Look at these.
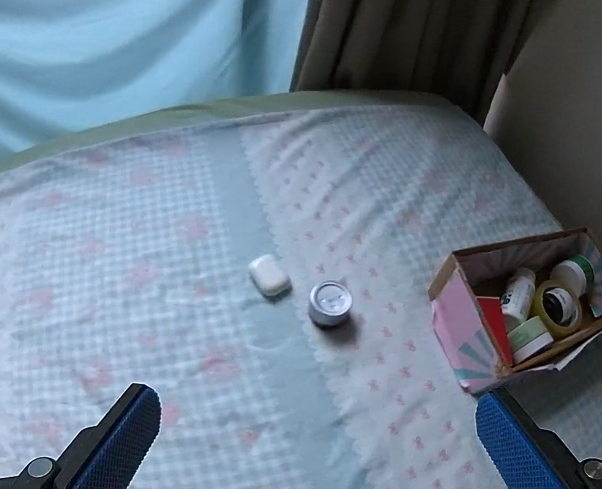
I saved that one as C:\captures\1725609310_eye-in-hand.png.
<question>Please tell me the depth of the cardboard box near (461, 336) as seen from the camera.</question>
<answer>approximately 44.3 centimeters</answer>
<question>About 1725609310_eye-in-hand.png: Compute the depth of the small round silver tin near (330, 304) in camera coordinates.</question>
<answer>approximately 46.6 centimeters</answer>
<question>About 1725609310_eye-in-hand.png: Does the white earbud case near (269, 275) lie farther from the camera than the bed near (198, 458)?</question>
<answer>yes</answer>
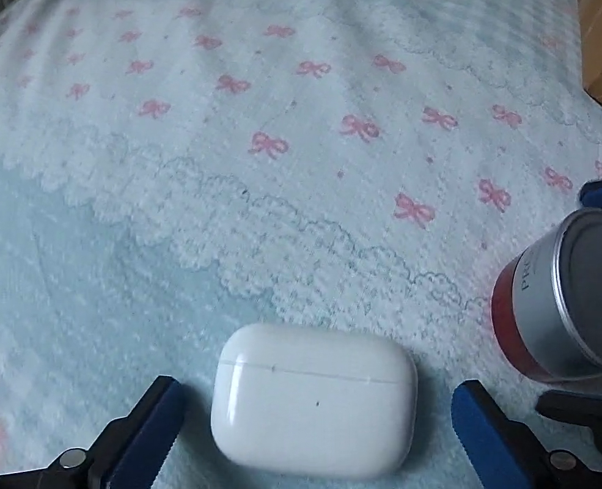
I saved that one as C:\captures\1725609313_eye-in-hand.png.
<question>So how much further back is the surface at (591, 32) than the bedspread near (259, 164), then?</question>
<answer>approximately 3.2 centimeters</answer>
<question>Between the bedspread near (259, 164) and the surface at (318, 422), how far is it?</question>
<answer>approximately 9.5 centimeters</answer>
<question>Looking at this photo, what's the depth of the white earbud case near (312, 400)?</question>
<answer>approximately 9.3 centimeters</answer>
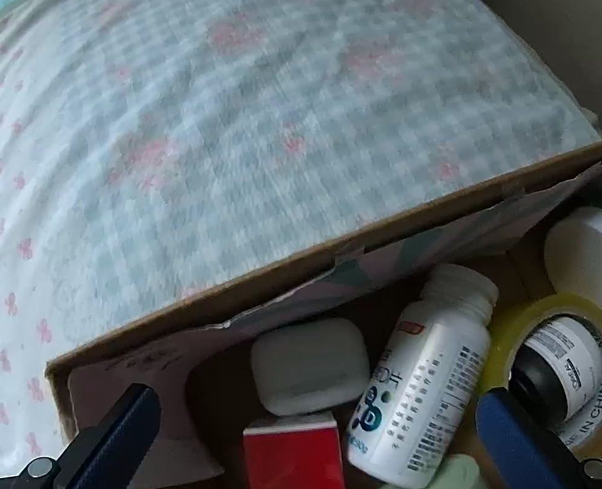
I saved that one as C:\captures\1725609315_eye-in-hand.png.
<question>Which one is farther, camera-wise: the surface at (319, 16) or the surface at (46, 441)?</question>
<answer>the surface at (319, 16)</answer>
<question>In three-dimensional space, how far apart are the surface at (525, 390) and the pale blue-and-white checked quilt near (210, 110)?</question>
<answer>approximately 25.1 centimeters</answer>
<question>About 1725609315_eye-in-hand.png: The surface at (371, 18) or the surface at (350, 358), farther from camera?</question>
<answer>the surface at (371, 18)</answer>
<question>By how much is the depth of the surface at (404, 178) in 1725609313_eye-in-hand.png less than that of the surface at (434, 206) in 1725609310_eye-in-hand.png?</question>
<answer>49.8 centimeters</answer>
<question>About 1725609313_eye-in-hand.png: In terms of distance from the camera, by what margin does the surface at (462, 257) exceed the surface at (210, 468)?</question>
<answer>approximately 2.7 centimeters</answer>
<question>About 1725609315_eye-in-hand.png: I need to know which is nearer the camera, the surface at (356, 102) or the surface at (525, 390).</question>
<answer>the surface at (525, 390)</answer>
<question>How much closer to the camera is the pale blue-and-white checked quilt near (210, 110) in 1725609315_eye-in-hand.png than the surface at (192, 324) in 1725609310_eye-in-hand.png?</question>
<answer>22.8 centimeters</answer>
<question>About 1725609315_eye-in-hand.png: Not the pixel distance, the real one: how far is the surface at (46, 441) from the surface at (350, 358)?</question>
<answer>approximately 20.4 centimeters</answer>
